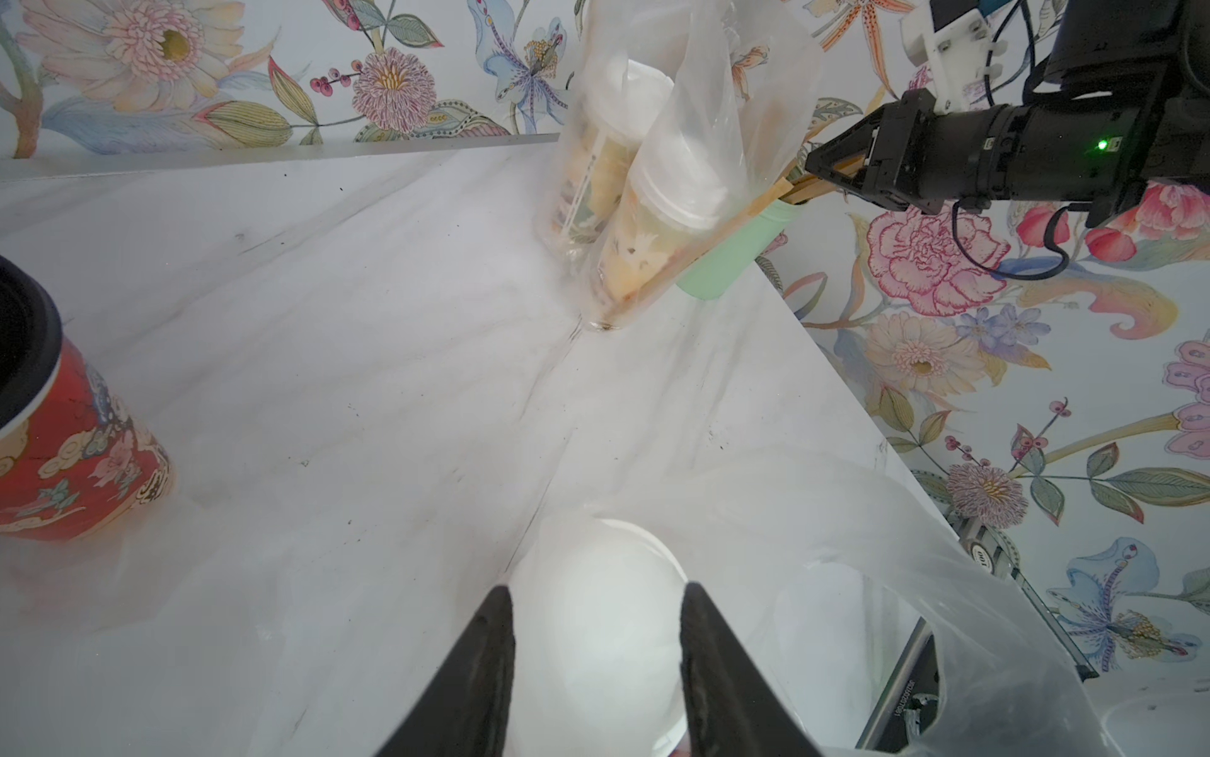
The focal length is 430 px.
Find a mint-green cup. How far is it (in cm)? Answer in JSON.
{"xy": [712, 274], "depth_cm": 52.0}
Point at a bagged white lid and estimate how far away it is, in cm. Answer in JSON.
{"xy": [674, 180], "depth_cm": 31.0}
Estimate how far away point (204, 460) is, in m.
0.286
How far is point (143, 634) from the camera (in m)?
0.240
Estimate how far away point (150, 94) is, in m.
0.357
